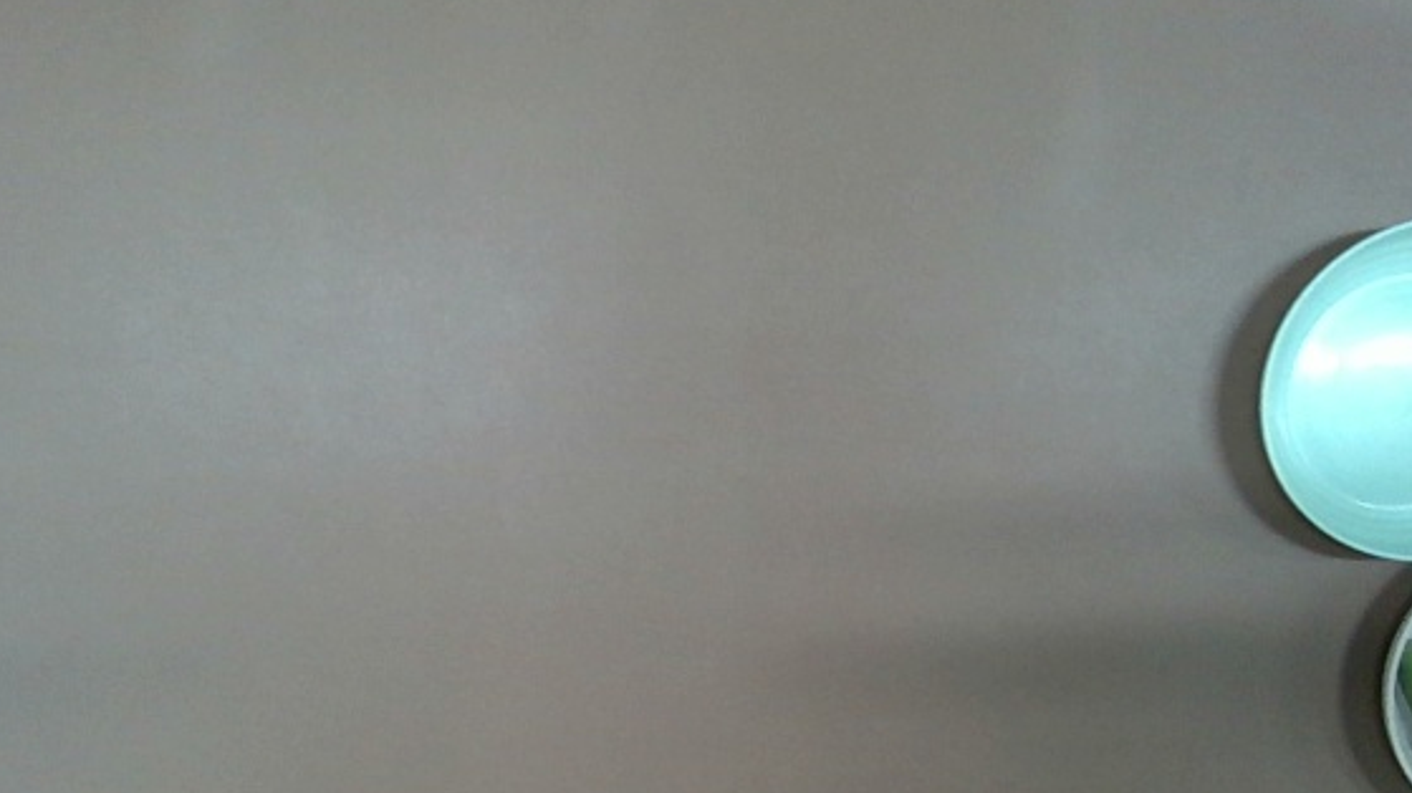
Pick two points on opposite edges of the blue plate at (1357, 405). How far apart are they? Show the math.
Real size: about 18.0 cm
Opposite edges: (1357, 243), (1357, 549)
Size in the image = 549 - 243 = 306 px
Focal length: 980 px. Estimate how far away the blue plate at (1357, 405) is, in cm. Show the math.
Distance from the camera = focal length * real size / size in the image = 980 * 18.0 / 306 = 57.6 cm
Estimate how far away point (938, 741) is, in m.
0.626
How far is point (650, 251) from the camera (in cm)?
59.3
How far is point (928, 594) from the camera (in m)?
0.615
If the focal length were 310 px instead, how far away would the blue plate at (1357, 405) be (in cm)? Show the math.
Distance from the camera = focal length * real size / size in the image = 310 * 18.0 / 306 = 18.2 cm
